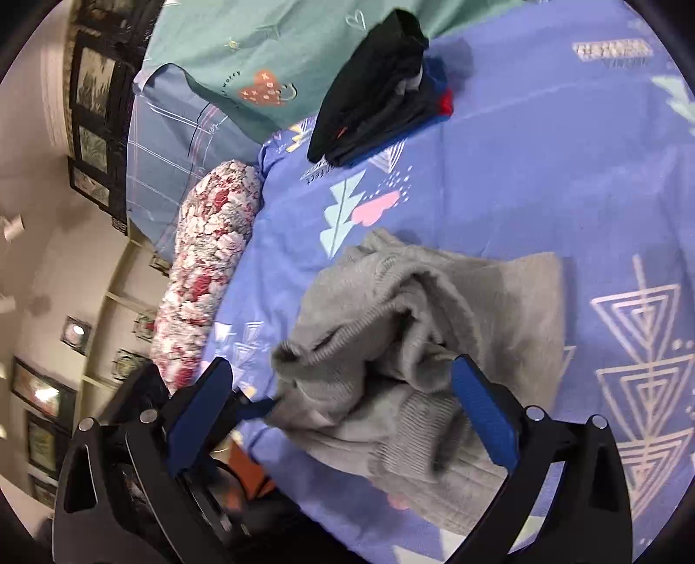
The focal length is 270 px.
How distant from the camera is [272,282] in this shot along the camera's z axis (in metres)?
0.521

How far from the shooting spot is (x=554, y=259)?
134 millimetres

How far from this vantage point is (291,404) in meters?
0.183

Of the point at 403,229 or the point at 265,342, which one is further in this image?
the point at 265,342

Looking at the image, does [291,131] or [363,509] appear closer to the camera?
[363,509]

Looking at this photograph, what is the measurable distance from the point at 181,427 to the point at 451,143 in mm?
380

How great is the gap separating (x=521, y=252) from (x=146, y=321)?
101.54 inches

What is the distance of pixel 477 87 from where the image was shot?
0.277 m

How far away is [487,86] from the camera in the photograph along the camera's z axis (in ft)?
0.867

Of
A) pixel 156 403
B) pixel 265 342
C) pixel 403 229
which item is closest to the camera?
pixel 156 403

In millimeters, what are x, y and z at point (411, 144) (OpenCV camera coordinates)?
(102, -211, 359)

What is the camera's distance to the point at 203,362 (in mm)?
620

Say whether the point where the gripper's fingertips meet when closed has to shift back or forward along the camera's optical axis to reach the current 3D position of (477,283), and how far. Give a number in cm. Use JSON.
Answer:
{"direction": "forward", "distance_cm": 3.6}

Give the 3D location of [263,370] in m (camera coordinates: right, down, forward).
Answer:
(-0.133, 0.143, 0.409)

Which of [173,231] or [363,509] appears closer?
[363,509]

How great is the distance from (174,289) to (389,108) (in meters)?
0.734

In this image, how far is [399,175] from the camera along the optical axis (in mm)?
359

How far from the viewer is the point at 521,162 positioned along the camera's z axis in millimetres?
215

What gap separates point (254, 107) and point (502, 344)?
0.846 m

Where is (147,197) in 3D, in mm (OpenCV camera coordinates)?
(-1075, -468, 1115)

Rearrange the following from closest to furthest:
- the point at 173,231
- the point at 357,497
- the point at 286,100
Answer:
the point at 357,497
the point at 286,100
the point at 173,231

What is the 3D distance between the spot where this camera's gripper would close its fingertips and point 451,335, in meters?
0.067

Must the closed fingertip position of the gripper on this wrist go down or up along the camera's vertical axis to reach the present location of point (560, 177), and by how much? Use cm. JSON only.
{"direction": "up", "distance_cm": 13.8}

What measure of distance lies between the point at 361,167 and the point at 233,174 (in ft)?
1.588

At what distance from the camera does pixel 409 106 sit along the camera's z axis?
0.307 metres

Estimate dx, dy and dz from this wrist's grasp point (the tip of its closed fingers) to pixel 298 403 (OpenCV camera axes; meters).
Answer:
(-0.034, 0.051, 0.049)

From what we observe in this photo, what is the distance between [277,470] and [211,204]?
2.424ft
